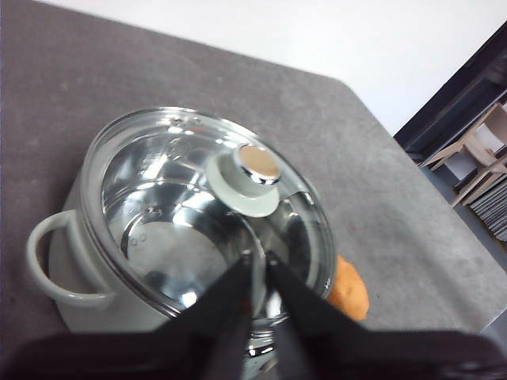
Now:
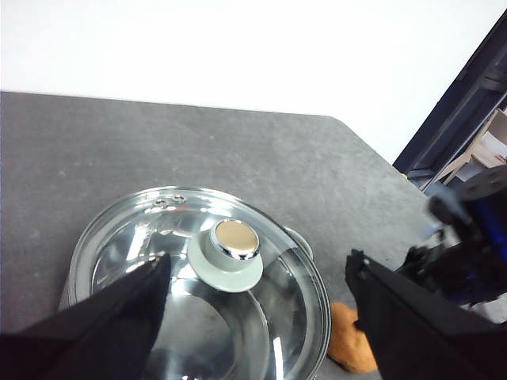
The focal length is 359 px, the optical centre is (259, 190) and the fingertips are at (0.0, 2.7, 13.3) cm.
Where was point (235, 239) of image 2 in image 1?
[257, 163]
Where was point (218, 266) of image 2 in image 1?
[236, 188]
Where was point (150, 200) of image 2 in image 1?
[167, 119]
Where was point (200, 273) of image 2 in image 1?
[218, 192]
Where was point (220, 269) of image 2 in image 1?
[238, 192]
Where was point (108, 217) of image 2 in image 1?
[124, 124]
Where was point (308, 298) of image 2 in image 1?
[313, 241]
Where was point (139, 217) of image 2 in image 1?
[155, 133]
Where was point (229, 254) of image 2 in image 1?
[250, 176]
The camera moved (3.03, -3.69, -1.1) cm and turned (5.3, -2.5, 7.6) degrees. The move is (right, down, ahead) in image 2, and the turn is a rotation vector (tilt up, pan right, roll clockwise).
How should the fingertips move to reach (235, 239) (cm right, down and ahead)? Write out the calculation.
Same point in image 1: (257, 163)
Lens distortion: small
Corrected for the turn = (257, 163) rotated by (-5.3, 2.5, -7.6) degrees = (271, 196)
Disparity in y = 196 - 239 = -43 px
Pixels from centre = 196 - 190 = 6 px
Depth = (focal length * move down - pixels from centre * move ahead) / disparity = (359 * (-3.69) - 6 * (-1.1)) / (-43) = (-1324.71 - (-6.6)) / (-43) = -1318.11 / (-43) = 30.7 cm
Right of the camera = (x - centre x) * depth / focal length = (235 - 259) * 30.7 / 359 = -2.1 cm
Down from the camera = (y - centre y) * depth / focal length = (239 - 190) * 30.7 / 359 = 4.2 cm
Offset = (right, down, depth) - fingertips = (-2.1, 4.2, 30.7) - (0.0, 2.7, 13.3) = (-2.1, 1.5, 17.4) cm
Is that point where the fingertips would close? no
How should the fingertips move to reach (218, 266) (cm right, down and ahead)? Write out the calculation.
Same point in image 1: (236, 188)
Lens distortion: small
Corrected for the turn = (236, 188) rotated by (-5.3, 2.5, -7.6) degrees = (254, 223)
Disparity in y = 223 - 266 = -43 px
Pixels from centre = 223 - 190 = 33 px
Depth = (focal length * move down - pixels from centre * move ahead) / disparity = (359 * (-3.69) - 33 * (-1.1)) / (-43) = (-1324.71 - (-36.3)) / (-43) = -1288.41 / (-43) = 30.0 cm
Right of the camera = (x - centre x) * depth / focal length = (218 - 259) * 30.0 / 359 = -3.4 cm
Down from the camera = (y - centre y) * depth / focal length = (266 - 190) * 30.0 / 359 = 6.4 cm
Offset = (right, down, depth) - fingertips = (-3.4, 6.4, 30.0) - (0.0, 2.7, 13.3) = (-3.4, 3.7, 16.7) cm
Is that point where the fingertips would close? no
